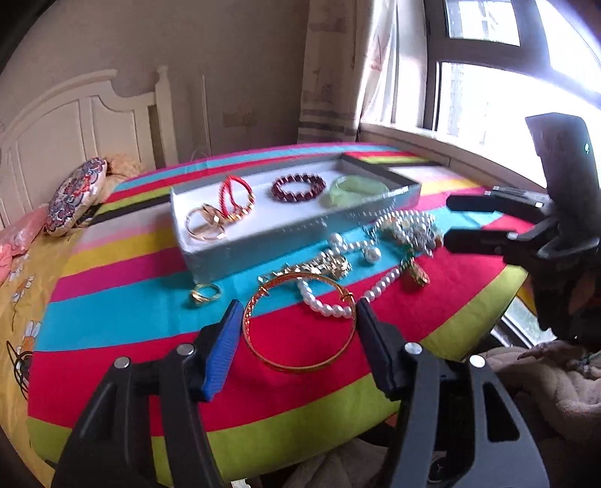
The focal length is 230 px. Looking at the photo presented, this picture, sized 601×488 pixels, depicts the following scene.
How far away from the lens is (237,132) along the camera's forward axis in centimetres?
108.1

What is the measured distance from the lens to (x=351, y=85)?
69.2cm

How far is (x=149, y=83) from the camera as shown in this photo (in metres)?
0.731

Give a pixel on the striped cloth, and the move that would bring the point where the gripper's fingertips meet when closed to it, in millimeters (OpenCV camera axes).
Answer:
[300,383], offset (1, 39, -20)

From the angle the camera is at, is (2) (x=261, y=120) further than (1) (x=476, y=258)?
Yes

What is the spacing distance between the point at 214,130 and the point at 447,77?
3.953 feet

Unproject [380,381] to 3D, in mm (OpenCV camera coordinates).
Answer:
(29, 48, 69)

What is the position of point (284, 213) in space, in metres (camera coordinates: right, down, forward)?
(-0.017, -0.038, 0.260)

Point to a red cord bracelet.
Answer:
(234, 197)

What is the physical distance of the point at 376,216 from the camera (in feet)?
0.804

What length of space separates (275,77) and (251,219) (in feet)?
3.752

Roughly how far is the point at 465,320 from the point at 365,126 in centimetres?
83.8

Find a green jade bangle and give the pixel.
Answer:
[352, 192]

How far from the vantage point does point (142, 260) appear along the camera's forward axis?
0.193 metres

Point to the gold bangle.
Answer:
[299, 326]

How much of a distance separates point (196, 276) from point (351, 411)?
0.452ft

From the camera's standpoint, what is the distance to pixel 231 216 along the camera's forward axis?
0.237 metres

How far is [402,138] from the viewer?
25.29 inches

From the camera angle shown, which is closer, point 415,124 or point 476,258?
point 476,258

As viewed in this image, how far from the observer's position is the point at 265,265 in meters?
0.190

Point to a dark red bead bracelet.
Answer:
(299, 187)

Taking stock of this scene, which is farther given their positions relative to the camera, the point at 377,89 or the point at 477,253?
the point at 377,89
